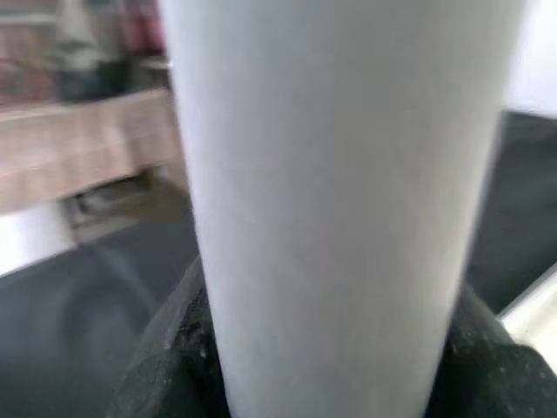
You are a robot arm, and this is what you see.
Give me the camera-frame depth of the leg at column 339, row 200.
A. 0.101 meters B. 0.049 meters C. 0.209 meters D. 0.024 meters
B
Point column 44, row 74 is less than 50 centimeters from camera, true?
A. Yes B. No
B
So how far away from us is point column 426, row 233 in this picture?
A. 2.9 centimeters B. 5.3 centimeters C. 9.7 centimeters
B
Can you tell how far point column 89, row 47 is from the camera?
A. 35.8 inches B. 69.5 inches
A
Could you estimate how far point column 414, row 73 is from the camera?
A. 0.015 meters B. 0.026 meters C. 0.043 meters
C
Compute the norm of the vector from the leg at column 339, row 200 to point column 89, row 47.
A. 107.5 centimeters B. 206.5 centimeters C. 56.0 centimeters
A
